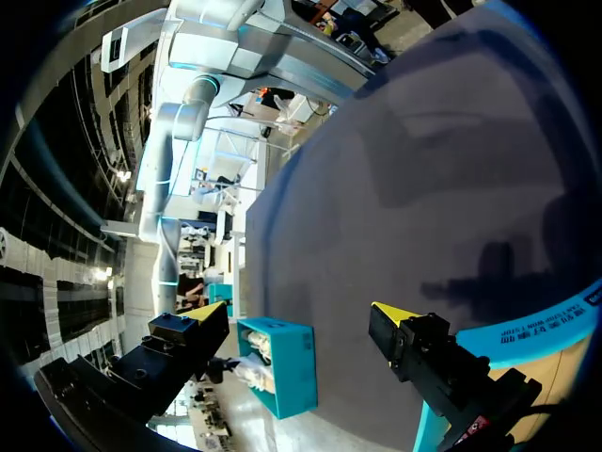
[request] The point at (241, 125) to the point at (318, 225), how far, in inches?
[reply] Best guess: 140.6 in.
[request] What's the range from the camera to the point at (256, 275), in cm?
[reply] Approximately 98.8 cm.
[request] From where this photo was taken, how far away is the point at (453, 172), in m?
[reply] Roughly 0.257 m from the viewpoint.
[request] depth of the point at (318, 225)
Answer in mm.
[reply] Estimated at 585 mm.
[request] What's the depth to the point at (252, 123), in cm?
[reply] The depth is 338.4 cm.
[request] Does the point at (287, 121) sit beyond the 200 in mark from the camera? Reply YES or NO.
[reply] NO
